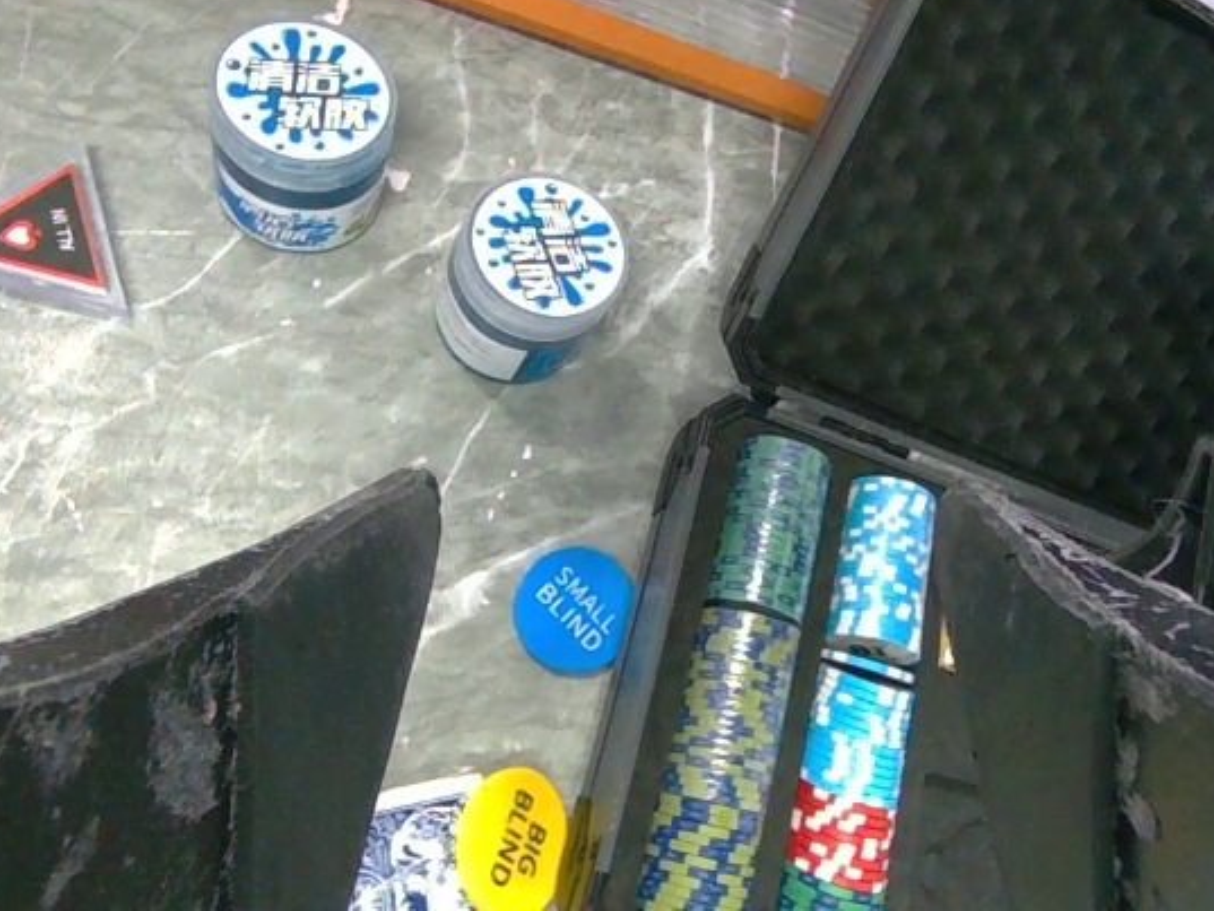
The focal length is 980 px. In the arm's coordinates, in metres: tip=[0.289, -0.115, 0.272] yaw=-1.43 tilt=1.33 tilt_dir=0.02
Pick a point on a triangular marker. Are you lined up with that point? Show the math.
Triangular marker: pixel (30, 245)
Where the gripper would land, going straight down: (409, 673)
Error right in the image ≈ -0.156 m
Error up in the image ≈ 0.139 m
Image right, in the arm's axes = (cos(yaw), sin(yaw)) = (cos(-1.43), sin(-1.43)) = (0.140, -0.990)
Image up, in the arm's axes = (-sin(yaw), cos(yaw)) = (0.990, 0.140)
Move = error right × image right + error up × image up = -0.156 × (0.140, -0.990) + 0.139 × (0.990, 0.140) = (0.116, 0.174) m
Target = tip + move = (0.289, -0.115) + (0.116, 0.174) = (0.405, 0.059) m
Length of the move = √(0.116² + 0.174²) = 0.209 m
Lined up (within 0.02 m)? 0.209 ≥ 0.02, so no
